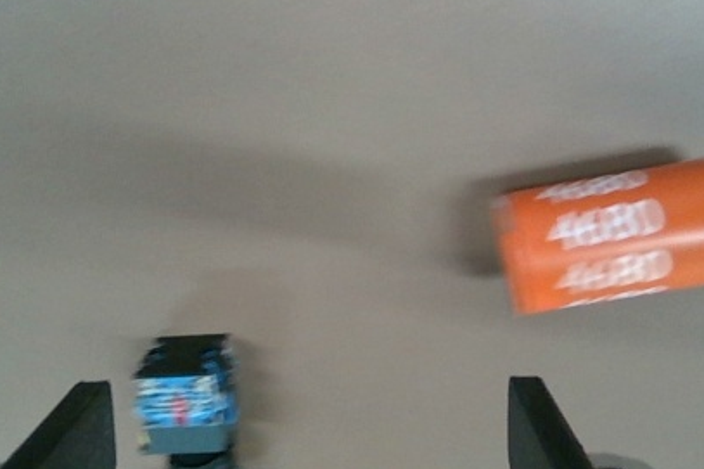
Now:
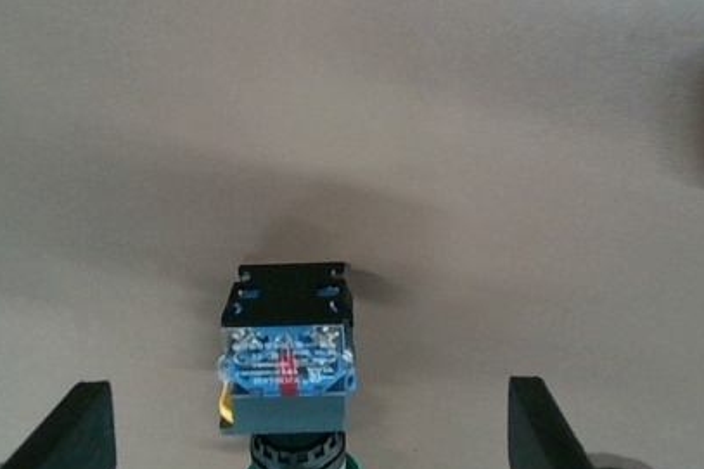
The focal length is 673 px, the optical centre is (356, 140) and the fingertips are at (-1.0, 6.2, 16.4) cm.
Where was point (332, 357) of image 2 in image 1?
[210, 398]
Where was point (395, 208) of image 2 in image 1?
[256, 295]
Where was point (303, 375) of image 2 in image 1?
[190, 411]
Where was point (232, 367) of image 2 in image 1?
[141, 407]
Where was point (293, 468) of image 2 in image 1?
out of view
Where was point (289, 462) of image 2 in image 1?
out of view
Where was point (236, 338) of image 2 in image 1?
[143, 386]
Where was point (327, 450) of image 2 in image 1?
[216, 466]
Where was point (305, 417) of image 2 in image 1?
[195, 442]
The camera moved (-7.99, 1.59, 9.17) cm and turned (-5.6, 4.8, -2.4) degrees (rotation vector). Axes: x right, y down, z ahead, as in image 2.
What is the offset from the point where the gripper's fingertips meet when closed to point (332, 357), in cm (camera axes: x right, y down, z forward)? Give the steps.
Match in image 1: (210, 398)
Lens distortion: small
With the camera's turn undone = (210, 398) rotated by (5.6, -4.8, 2.4) degrees = (146, 322)
Disparity in x = 146 - 332 = -186 px
Pixels from centre = 146 - 356 = -210 px
Depth = (focal length * move right - pixels from centre * move ahead) / disparity = (673 * (-7.99) - (-210) * 9.17) / (-186) = (-5377.27 - (-1925.7)) / (-186) = -3451.57 / (-186) = 18.6 cm
Right of the camera = (x - centre x) * depth / focal length = (332 - 356) * 18.6 / 673 = -0.7 cm
Down from the camera = (y - centre y) * depth / focal length = (357 - 140) * 18.6 / 673 = 6.0 cm
Offset = (right, down, depth) - fingertips = (-0.7, 6.0, 18.6) - (-1.0, 6.2, 16.4) = (0.3, -0.2, 2.2) cm
Would closing now pinch that exact spot? no
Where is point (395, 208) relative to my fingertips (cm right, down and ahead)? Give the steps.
Match in image 1: (256, 295)
Lens distortion: small
With the camera's turn undone = (256, 295) rotated by (5.6, -4.8, 2.4) degrees = (195, 224)
Disparity in x = 195 - 395 = -200 px
Pixels from centre = 195 - 356 = -161 px
Depth = (focal length * move right - pixels from centre * move ahead) / disparity = (673 * (-7.99) - (-161) * 9.17) / (-200) = (-5377.27 - (-1476.37)) / (-200) = -3900.9 / (-200) = 19.5 cm
Right of the camera = (x - centre x) * depth / focal length = (395 - 356) * 19.5 / 673 = 1.1 cm
Down from the camera = (y - centre y) * depth / focal length = (208 - 140) * 19.5 / 673 = 2.0 cm
Offset = (right, down, depth) - fingertips = (1.1, 2.0, 19.5) - (-1.0, 6.2, 16.4) = (2.1, -4.2, 3.1) cm
Would closing now pinch that exact spot? no
